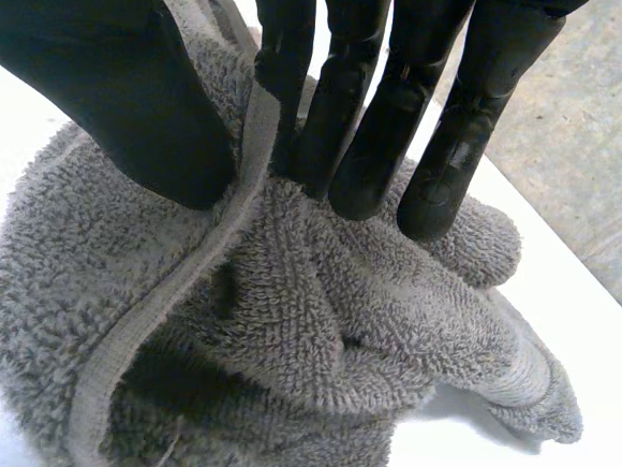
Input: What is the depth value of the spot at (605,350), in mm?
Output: Roughly 487 mm.
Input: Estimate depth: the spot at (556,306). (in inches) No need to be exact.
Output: 20 in from the camera.
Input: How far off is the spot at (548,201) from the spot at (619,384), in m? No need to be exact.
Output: Close to 0.30 m.
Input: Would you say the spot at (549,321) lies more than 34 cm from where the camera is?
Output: yes
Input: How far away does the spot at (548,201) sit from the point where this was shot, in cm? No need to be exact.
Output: 67 cm from the camera.
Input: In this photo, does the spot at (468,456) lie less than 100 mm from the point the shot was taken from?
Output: no
